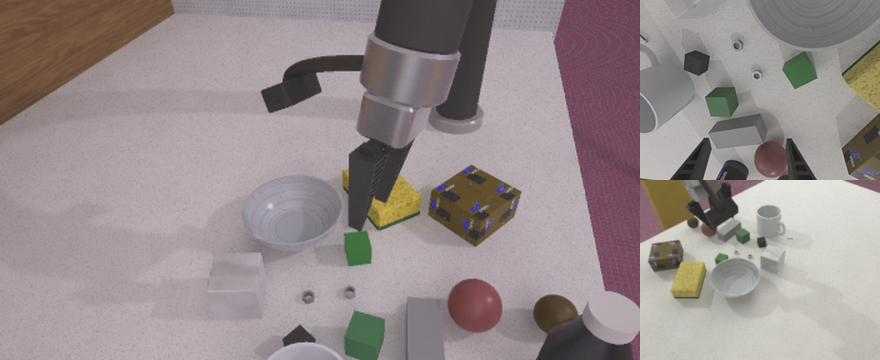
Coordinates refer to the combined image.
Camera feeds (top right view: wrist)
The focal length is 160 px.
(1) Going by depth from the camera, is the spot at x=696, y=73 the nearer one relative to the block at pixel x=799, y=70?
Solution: no
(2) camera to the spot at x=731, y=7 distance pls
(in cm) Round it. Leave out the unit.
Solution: 19
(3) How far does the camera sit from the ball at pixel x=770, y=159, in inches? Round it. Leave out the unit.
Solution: 9
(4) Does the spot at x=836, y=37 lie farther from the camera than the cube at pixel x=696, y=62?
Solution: no
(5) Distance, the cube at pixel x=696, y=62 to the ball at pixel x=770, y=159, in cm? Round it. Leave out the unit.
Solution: 17
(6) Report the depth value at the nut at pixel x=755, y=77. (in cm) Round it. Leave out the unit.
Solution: 22
